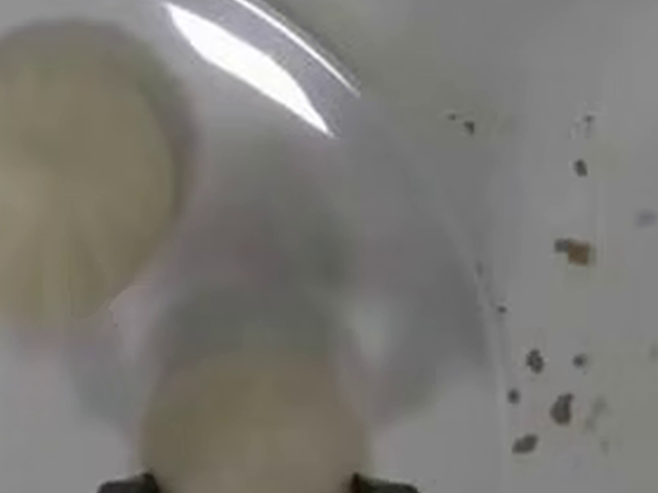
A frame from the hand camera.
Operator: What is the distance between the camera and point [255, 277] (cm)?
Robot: 25.0cm
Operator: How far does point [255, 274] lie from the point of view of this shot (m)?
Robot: 0.250m
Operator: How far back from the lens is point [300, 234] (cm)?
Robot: 25.3cm
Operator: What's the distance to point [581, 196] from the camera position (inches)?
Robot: 11.5in
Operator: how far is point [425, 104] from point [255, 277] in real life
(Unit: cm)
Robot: 8.5cm
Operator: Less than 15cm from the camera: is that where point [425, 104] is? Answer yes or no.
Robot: no
